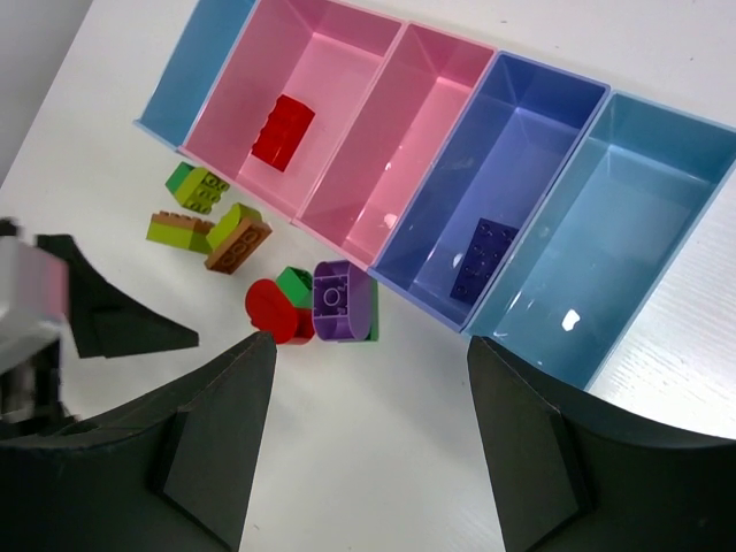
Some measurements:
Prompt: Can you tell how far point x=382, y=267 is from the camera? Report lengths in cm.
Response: 31 cm.

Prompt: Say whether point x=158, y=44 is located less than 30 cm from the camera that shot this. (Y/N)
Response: N.

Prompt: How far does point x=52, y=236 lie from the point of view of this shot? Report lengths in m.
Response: Depth: 0.25 m.

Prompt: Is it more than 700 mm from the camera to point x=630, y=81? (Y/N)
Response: N.

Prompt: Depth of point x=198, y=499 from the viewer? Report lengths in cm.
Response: About 9 cm.

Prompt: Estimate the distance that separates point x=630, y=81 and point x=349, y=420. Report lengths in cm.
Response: Estimated: 33 cm.

